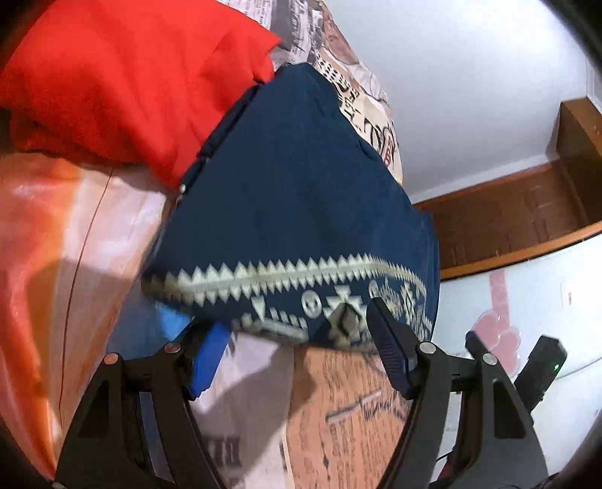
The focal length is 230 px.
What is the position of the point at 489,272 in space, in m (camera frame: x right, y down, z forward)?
(1.038, 0.164, 0.959)

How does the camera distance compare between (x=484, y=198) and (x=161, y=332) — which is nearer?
(x=161, y=332)

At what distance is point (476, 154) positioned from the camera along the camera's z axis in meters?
1.427

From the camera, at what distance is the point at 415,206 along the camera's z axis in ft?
6.739

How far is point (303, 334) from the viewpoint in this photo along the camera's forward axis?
11.0 centimetres

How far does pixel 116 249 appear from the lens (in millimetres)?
103

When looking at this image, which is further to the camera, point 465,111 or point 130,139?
point 465,111

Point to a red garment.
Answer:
[124, 79]

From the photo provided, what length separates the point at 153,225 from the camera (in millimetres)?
119

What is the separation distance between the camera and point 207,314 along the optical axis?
8.3 cm

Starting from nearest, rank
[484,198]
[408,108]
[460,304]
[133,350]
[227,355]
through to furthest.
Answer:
[133,350] < [227,355] < [460,304] < [408,108] < [484,198]

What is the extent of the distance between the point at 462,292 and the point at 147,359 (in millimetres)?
1384

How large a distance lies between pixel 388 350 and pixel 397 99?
153.3cm

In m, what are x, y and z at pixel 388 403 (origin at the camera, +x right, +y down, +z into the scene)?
(0.093, 0.171, 0.189)

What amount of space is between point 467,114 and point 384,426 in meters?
1.791

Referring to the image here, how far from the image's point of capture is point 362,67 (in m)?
0.463

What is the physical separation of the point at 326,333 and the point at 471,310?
4.201 feet

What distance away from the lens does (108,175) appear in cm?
10.8
